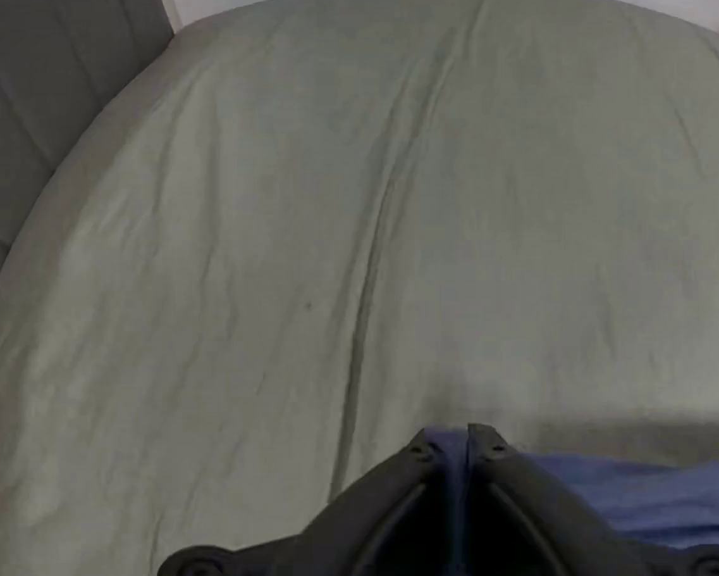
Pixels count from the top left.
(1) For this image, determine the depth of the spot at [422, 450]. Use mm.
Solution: roughly 93 millimetres
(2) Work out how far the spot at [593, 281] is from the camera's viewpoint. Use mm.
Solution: roughly 190 millimetres
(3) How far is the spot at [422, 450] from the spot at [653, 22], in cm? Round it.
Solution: roughly 85 centimetres
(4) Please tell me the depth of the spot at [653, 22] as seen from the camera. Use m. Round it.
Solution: roughly 0.41 metres
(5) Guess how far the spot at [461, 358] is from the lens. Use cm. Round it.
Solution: roughly 19 centimetres
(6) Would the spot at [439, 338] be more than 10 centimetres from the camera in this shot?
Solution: yep
